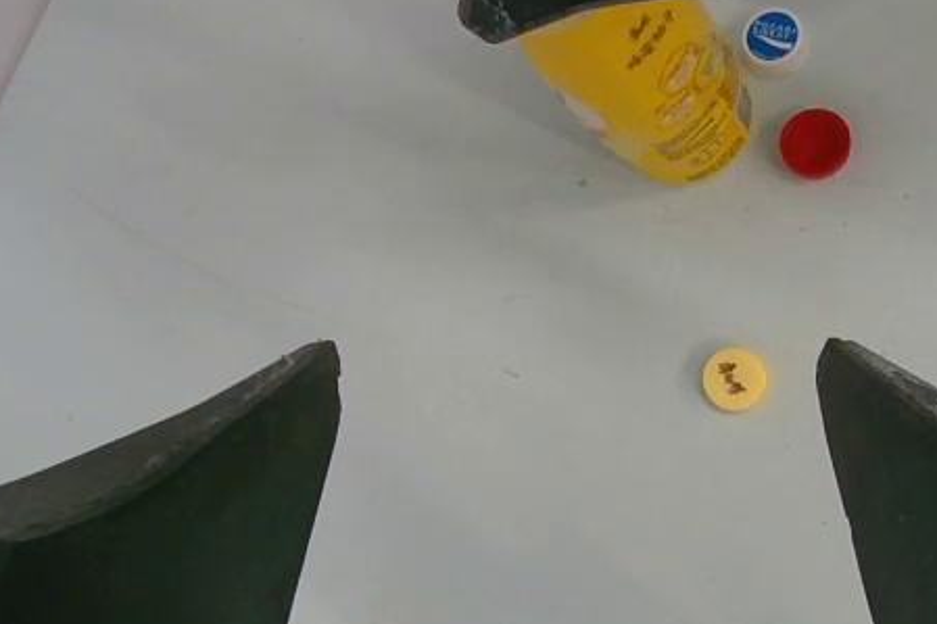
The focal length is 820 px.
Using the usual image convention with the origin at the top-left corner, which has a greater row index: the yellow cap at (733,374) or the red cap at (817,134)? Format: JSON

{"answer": "the yellow cap"}

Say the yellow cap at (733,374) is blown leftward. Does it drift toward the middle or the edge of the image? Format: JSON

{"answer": "the middle"}

